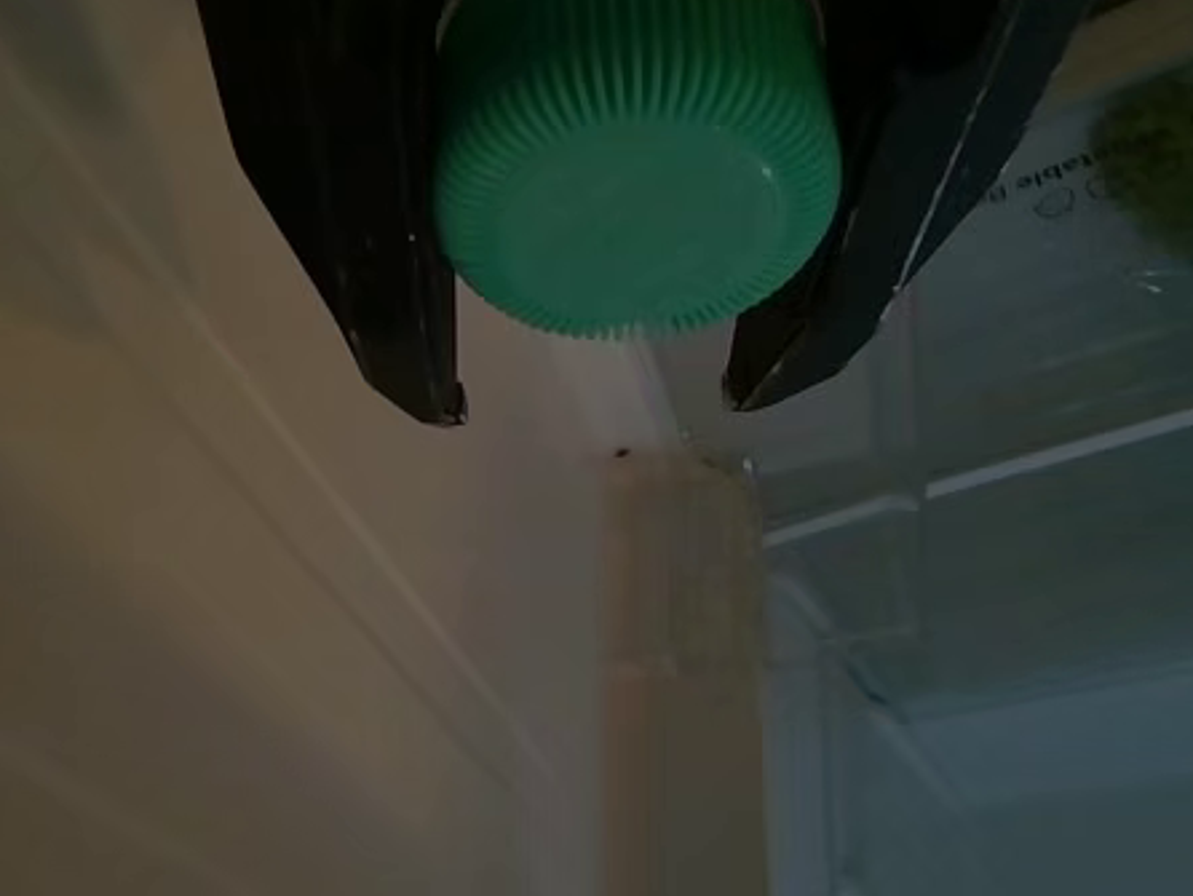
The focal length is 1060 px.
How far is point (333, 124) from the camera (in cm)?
6.9
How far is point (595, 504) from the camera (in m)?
0.414
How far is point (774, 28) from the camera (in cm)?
6.7
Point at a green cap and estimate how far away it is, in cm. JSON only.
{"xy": [637, 124], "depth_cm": 6.7}
